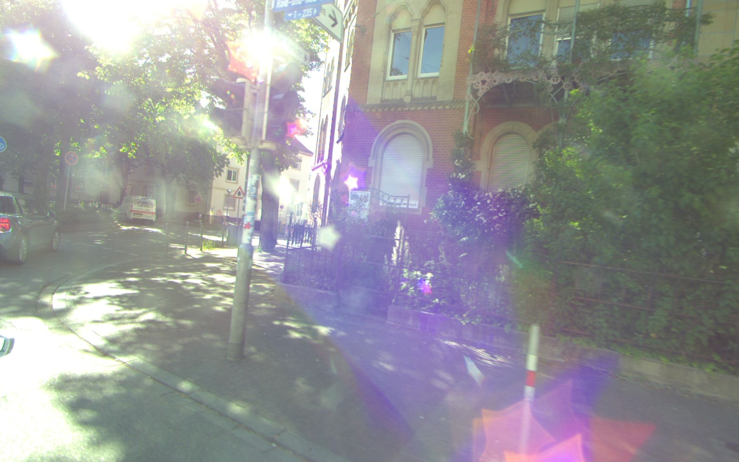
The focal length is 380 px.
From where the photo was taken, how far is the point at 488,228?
8.54m

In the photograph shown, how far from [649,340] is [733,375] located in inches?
31.3

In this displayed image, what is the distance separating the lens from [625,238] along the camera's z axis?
554 centimetres

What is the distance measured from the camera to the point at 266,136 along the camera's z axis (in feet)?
12.4

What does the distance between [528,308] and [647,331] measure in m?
1.33

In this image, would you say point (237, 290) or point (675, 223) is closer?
point (675, 223)

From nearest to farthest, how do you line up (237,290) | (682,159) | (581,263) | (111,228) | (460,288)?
1. (682,159)
2. (581,263)
3. (460,288)
4. (237,290)
5. (111,228)

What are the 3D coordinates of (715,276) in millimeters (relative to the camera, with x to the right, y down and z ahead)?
(4134, 405, 4561)

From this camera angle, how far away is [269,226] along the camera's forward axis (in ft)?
52.4

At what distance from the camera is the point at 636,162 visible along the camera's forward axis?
4.89 meters

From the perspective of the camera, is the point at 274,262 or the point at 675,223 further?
the point at 274,262

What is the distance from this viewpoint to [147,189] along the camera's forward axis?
154 ft

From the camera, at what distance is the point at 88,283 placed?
23.5ft

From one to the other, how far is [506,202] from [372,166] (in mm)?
6035

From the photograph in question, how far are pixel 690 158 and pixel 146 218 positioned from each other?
32.1m

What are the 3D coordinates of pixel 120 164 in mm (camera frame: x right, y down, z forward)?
(-25849, -7646, 39217)

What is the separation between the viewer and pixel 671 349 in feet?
14.4

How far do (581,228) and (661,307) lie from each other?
1.46 m

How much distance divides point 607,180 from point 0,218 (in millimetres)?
10459

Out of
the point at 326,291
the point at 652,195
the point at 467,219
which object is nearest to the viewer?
the point at 652,195

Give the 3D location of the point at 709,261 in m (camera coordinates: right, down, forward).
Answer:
(4.40, 0.26, 4.95)

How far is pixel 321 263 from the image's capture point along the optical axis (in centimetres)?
743

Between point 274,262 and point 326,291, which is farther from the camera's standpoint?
point 274,262
